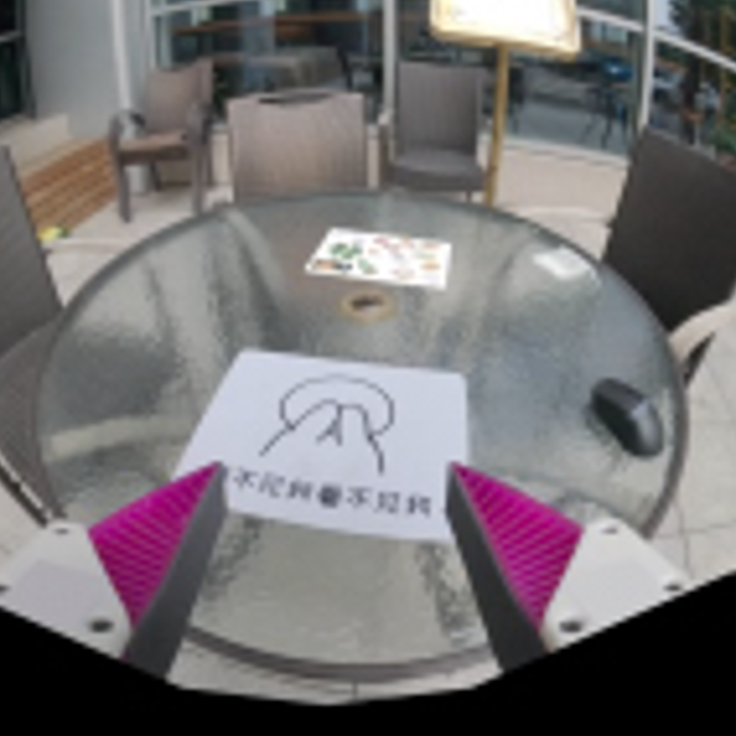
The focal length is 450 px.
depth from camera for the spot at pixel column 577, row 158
2.67 m, roughly.
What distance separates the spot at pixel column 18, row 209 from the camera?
It's about 0.90 m away.
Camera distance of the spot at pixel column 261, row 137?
That's 1.40 m.
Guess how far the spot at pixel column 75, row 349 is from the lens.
Looks like 0.52 m.
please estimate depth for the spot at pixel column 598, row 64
Looks like 2.30 m.
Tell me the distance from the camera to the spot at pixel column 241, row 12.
Looks like 2.48 m.
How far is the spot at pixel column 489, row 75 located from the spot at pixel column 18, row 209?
Roughly 2.96 m.
